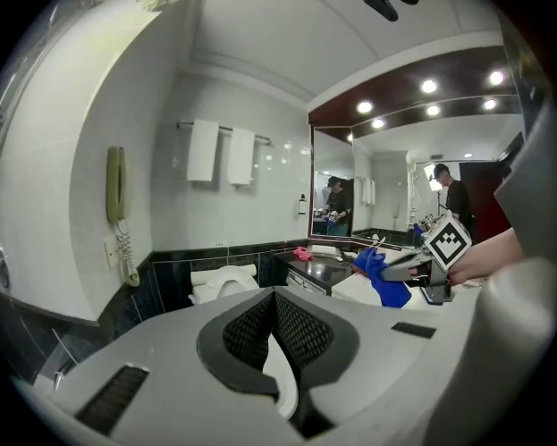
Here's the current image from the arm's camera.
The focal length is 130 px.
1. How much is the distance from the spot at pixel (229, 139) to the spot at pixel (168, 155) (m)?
About 0.381 m
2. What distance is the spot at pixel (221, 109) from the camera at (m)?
About 0.681 m
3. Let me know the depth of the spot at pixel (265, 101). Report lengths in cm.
About 83.3 cm
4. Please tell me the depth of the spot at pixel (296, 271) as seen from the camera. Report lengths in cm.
About 81.4 cm
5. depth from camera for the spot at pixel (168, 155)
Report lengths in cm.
About 57.6 cm
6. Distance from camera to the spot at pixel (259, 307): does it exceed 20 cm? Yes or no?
No
